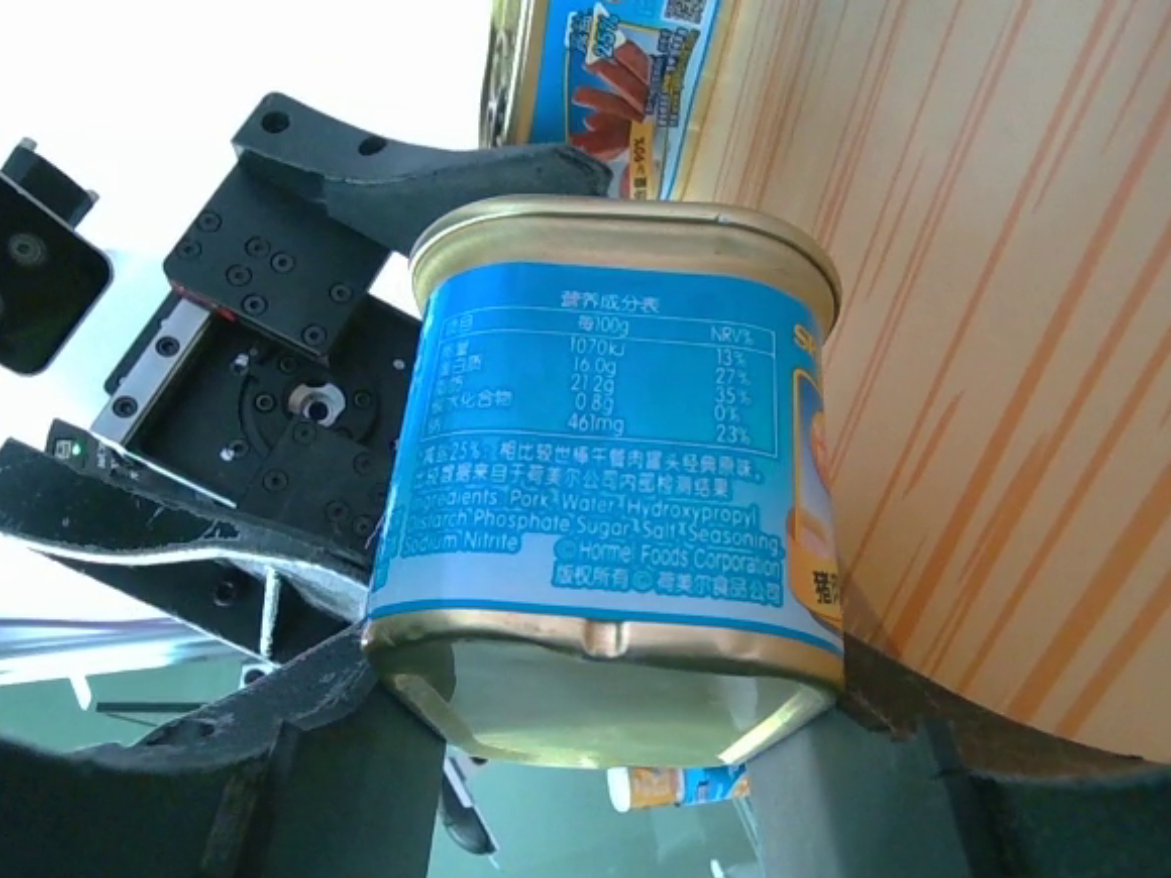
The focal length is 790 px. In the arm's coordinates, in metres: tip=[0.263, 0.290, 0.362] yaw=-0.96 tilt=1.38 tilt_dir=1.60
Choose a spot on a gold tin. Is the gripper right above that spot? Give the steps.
Gold tin: pixel (536, 685)
Spot straight below the gripper: (597, 572)
Error right in the picture ≈ 0.053 m (measured in the arm's xy plane; from this camera angle, the point appears left of the landing spot)
Error up in the picture ≈ 0.012 m (measured in the arm's xy plane; from this camera angle, the point appears below the landing spot)
Picture right, in the arm's axes = (cos(yaw), sin(yaw)) = (cos(-0.96), sin(-0.96)) = (0.574, -0.819)
Picture up, in the arm's axes = (-sin(yaw), cos(yaw)) = (0.819, 0.574)
Move = error right × picture right + error up × picture up = 0.053 × (0.574, -0.819) + 0.012 × (0.819, 0.574) = (0.040, -0.037) m
Target = tip + move = (0.263, 0.290) + (0.040, -0.037) = (0.303, 0.253) m
Distance to move = √(0.040² + (-0.037)²) = 0.054 m
Lined up (within 0.02 m)? 0.054 ≥ 0.02, so no
